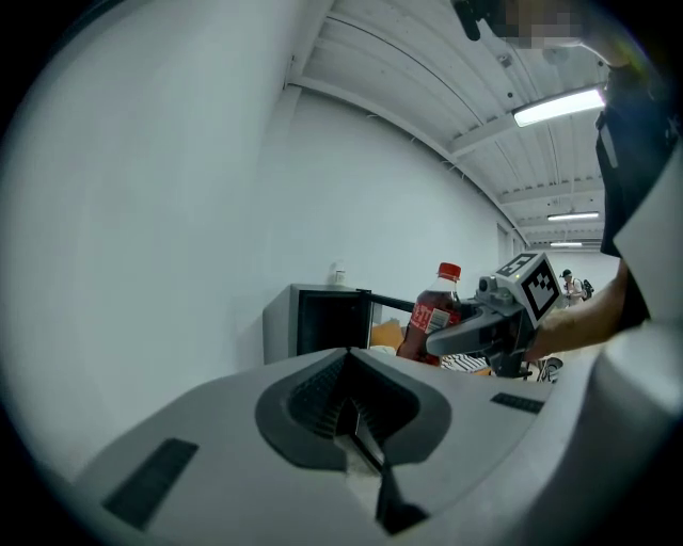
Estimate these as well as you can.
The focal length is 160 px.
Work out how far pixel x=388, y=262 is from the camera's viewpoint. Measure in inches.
55.2 in

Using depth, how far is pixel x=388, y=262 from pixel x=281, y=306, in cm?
95.7 cm

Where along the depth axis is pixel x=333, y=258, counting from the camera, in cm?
119.7 cm

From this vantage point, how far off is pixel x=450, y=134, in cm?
145.2 cm

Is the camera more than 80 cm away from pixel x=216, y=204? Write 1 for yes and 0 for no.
0

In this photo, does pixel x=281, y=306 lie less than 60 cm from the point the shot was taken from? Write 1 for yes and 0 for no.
0

